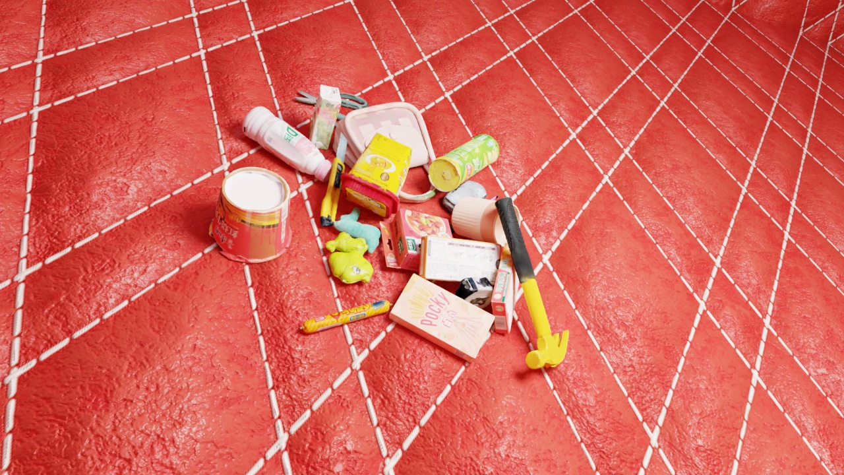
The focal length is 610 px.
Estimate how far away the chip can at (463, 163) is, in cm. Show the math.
Opposite edges: (431, 184), (495, 139)
Physical size parallel to the image plane ≈ 16.4 cm
Size in pixels = √((495 − 431)² + (184 − 139)²) = 78 px
Distance from the camera = focal length × physical size ÷ size in pixels = 610 × 16.4 ÷ 78 = 128.3 cm
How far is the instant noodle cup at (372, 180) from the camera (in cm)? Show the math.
Opposite edges: (395, 140), (362, 206)
Physical size parallel to the image plane ≈ 13.9 cm
Size in pixels = √((395 − 362)² + (206 − 140)²) = 74 px
Distance from the camera = focal length × physical size ÷ size in pixels = 610 × 13.9 ÷ 74 = 114.6 cm
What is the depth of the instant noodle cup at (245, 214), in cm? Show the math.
Opposite edges: (250, 166), (250, 263)
Physical size parallel to the image plane ≈ 16.1 cm
Size in pixels = 263 − 166 = 97 px
Distance from the camera = focal length × physical size ÷ size in pixels = 610 × 16.1 ÷ 97 = 101.2 cm
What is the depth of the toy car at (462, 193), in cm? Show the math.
Opposite edges: (442, 203), (483, 186)
Physical size parallel to the image plane ≈ 9.3 cm
Size in pixels = √((483 − 442)² + (203 − 186)²) = 44 px
Distance from the camera = focal length × physical size ÷ size in pixels = 610 × 9.3 ÷ 44 = 128.9 cm
